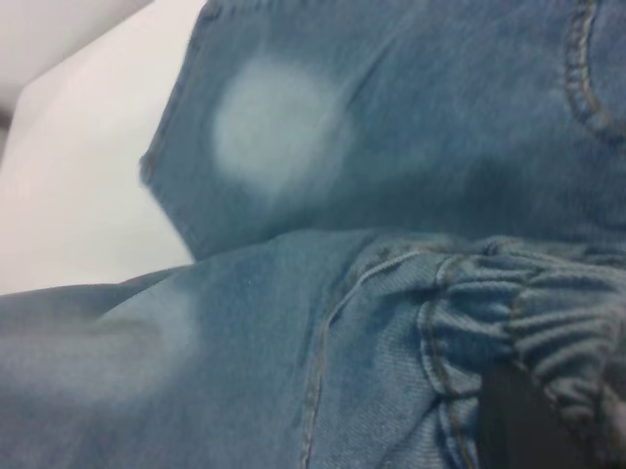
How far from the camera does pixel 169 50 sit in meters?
0.605

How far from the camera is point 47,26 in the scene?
79.2 centimetres

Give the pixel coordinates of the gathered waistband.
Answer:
(533, 307)

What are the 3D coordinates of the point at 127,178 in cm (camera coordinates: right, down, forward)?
(-18.3, -6.3, 60.7)

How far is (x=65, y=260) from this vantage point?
2.207 feet

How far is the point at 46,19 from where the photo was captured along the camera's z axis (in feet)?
2.546

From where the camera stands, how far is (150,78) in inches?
24.55

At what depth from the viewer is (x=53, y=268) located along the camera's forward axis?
27.21 inches

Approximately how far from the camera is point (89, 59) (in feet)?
2.488

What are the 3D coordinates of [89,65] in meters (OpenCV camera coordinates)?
(-0.274, -0.219, 0.754)

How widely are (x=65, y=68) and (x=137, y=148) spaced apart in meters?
0.294

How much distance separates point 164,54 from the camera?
612 millimetres

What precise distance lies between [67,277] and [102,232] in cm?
7.9
